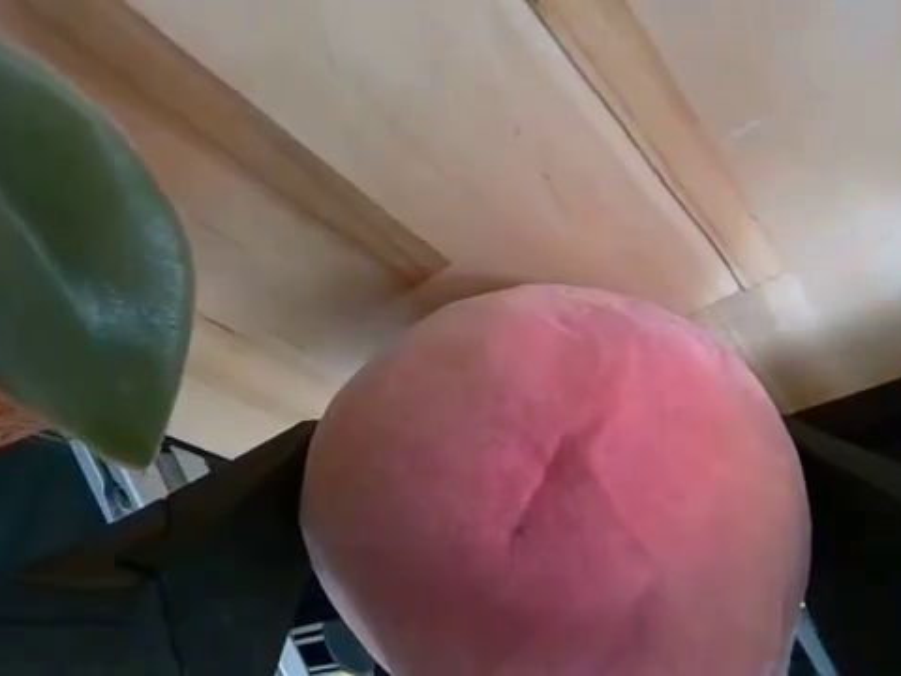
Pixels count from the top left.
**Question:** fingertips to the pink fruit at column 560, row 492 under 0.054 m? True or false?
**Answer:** True.

